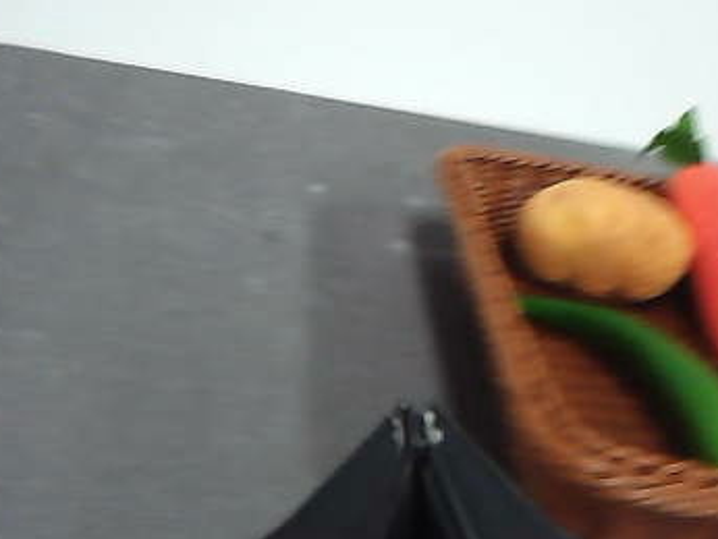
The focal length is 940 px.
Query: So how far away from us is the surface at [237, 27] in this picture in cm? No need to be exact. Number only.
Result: 74
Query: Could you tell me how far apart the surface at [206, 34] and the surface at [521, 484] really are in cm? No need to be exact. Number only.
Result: 51
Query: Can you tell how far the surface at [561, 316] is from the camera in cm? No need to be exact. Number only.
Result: 45
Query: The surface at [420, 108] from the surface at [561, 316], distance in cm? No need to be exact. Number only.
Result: 38
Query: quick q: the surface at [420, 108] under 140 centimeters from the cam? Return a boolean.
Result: true
